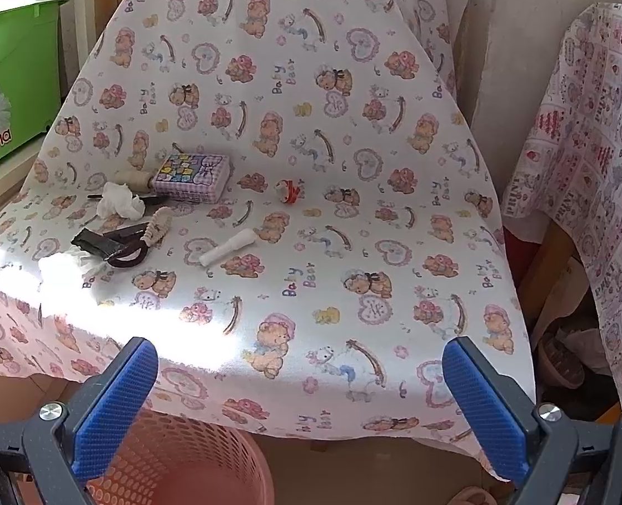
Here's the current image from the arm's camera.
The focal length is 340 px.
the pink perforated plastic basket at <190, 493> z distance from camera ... 43.5 cm.
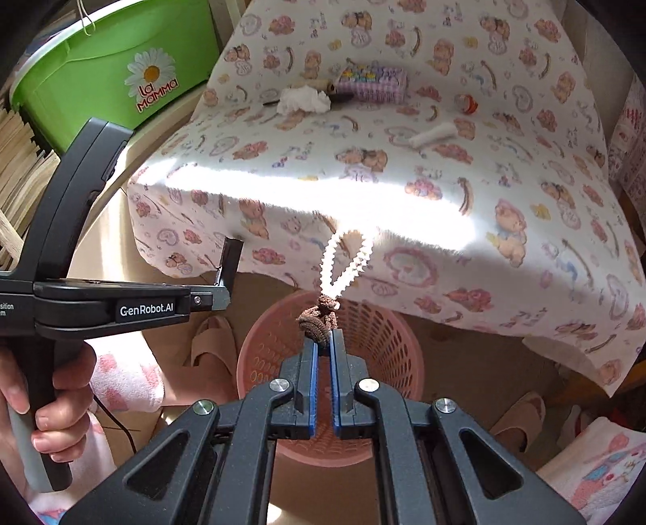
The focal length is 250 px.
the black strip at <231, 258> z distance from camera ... 19.4 cm.
